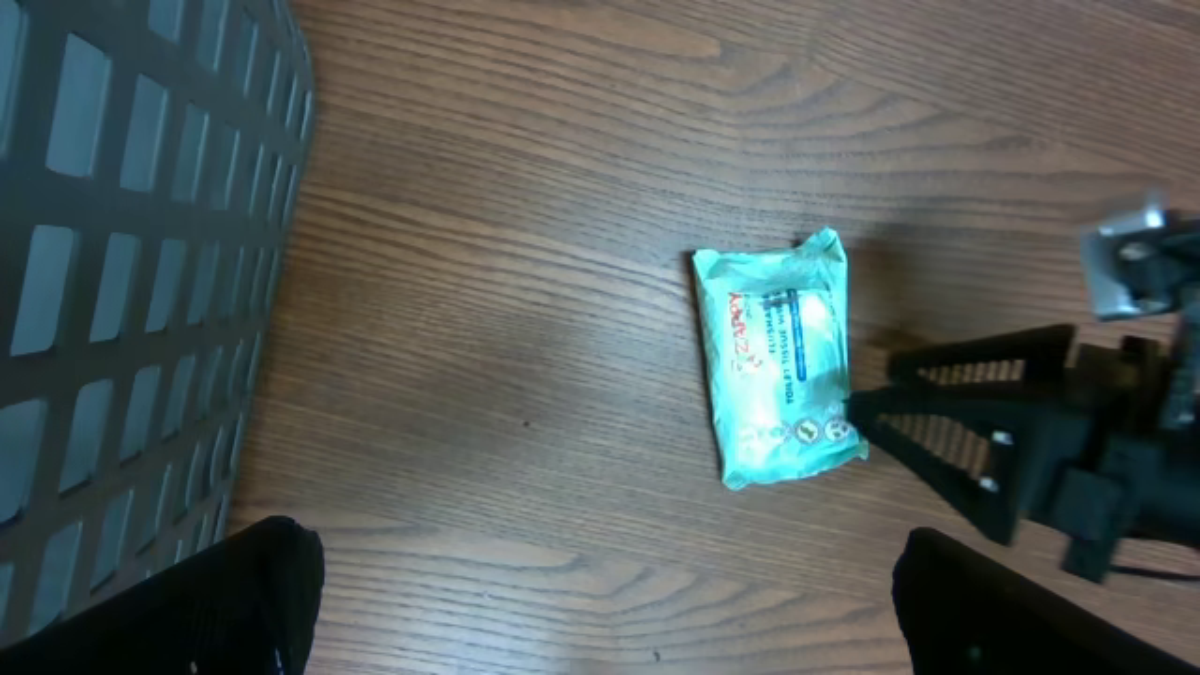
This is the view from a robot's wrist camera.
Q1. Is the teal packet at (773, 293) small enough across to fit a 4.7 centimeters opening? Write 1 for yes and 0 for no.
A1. 0

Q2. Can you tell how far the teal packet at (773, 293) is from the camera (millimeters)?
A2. approx. 310 millimeters

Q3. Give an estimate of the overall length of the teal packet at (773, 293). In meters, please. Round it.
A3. approx. 0.12 meters

